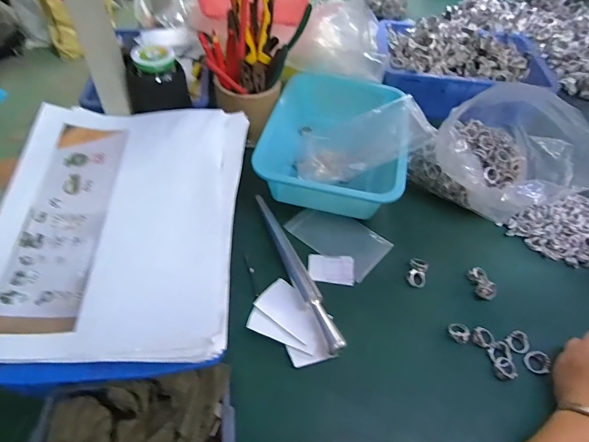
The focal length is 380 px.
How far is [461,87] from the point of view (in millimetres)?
636

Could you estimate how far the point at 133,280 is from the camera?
331 mm

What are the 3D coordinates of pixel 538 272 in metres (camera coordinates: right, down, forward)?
(0.308, 0.065, 0.479)

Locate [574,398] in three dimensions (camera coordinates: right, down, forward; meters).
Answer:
(0.246, 0.156, 0.335)

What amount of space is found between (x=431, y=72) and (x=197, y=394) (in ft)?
1.96

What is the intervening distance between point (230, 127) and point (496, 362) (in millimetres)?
395

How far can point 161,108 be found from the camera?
47.6 cm

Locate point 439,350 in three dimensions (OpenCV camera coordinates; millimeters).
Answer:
(158, 140, 413)

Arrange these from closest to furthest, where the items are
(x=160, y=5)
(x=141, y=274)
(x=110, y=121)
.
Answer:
(x=141, y=274) < (x=110, y=121) < (x=160, y=5)

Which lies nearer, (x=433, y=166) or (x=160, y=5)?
(x=433, y=166)

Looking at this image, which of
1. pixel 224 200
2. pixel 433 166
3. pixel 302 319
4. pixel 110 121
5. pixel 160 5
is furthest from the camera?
pixel 160 5

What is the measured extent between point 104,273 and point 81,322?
47mm

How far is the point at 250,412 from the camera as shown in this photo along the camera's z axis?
35.3cm

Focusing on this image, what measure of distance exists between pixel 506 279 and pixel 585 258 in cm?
11.3

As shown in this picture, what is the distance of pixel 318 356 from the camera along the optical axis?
1.283 ft

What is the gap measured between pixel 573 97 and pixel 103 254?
0.87 meters

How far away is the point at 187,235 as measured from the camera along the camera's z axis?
35.4 cm

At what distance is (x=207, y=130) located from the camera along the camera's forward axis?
455 millimetres

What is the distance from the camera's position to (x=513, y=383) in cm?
38.4

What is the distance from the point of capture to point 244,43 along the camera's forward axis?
0.54 m

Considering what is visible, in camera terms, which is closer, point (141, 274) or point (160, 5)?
point (141, 274)

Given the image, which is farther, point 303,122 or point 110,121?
point 303,122

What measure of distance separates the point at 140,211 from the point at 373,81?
17.06 inches
